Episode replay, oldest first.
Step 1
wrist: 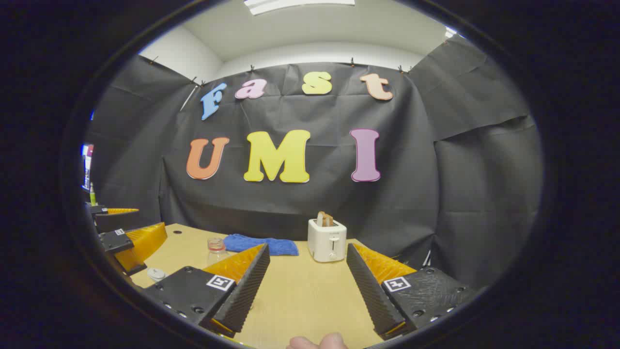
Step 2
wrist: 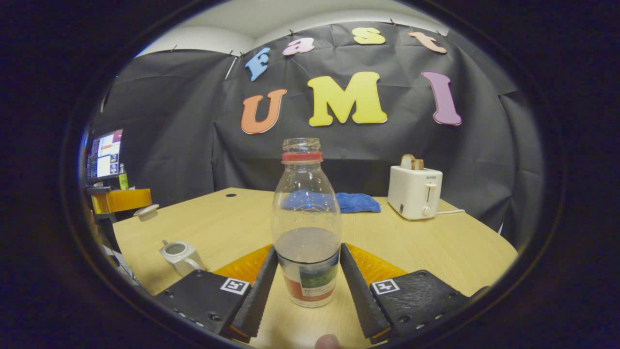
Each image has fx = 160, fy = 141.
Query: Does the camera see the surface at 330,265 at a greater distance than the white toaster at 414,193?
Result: No.
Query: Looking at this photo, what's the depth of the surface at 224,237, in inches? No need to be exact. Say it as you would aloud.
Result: Twelve inches.
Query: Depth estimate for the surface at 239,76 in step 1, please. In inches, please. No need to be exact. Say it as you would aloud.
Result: Forty inches.
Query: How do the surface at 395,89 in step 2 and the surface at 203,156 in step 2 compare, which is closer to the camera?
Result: The surface at 395,89 in step 2.
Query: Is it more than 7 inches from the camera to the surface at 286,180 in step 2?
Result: No.
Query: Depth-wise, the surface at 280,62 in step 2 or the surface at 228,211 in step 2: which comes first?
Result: The surface at 228,211 in step 2.
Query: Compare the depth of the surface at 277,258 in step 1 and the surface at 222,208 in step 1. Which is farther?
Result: The surface at 222,208 in step 1.
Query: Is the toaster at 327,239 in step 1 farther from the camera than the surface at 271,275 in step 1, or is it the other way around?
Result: The toaster at 327,239 in step 1.
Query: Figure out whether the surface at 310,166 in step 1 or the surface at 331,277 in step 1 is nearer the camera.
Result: The surface at 331,277 in step 1.
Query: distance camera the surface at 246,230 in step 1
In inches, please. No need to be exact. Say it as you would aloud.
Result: Thirty inches.
